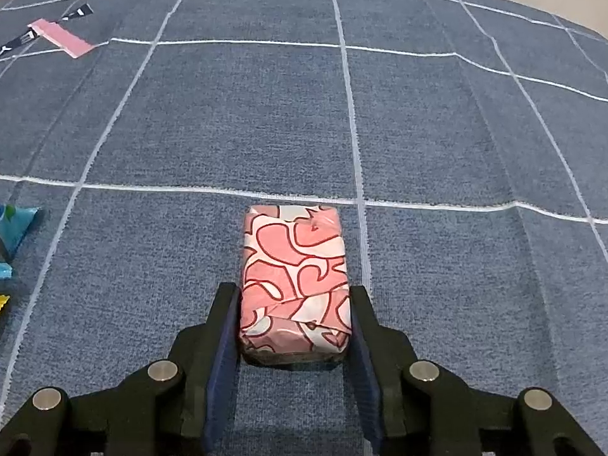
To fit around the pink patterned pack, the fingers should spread 1.2 inches.
